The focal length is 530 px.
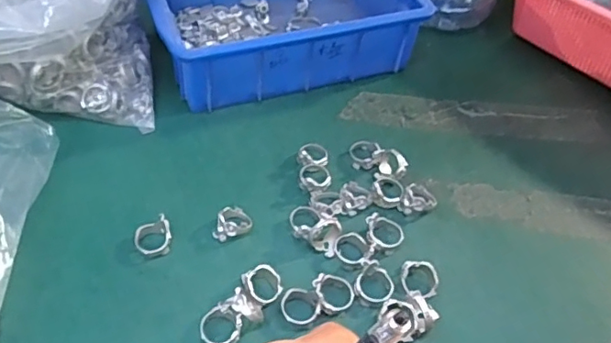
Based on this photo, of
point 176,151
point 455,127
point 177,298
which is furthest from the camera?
point 455,127

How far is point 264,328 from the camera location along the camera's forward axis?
34.7 centimetres

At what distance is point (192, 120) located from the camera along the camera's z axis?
0.47m

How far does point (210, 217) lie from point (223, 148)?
7.5cm

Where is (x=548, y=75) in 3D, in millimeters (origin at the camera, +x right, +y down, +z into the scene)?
(240, -96, 553)

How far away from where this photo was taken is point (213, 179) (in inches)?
16.62

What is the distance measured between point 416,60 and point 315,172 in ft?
0.64

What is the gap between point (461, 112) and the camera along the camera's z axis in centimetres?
50.1

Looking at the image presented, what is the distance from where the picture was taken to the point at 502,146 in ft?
1.58

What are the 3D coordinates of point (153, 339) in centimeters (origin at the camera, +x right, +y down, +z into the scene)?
(-9.5, 10.5, 33.3)

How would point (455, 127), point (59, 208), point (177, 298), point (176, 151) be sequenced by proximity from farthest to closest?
1. point (455, 127)
2. point (176, 151)
3. point (59, 208)
4. point (177, 298)

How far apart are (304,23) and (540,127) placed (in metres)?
0.25

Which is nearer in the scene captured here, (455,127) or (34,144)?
(34,144)

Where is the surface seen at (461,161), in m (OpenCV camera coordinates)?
(0.128, -0.009, 0.460)

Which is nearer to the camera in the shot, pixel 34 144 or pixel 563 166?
pixel 34 144

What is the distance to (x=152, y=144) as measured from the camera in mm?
443

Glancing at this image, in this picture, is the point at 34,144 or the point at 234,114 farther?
the point at 234,114

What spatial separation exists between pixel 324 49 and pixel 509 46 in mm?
226

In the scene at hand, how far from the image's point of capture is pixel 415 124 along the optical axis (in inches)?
19.09

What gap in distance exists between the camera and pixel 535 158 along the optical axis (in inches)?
18.62

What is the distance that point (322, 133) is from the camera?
1.525 ft

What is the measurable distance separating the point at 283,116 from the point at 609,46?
0.30 metres

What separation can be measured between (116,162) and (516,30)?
424mm
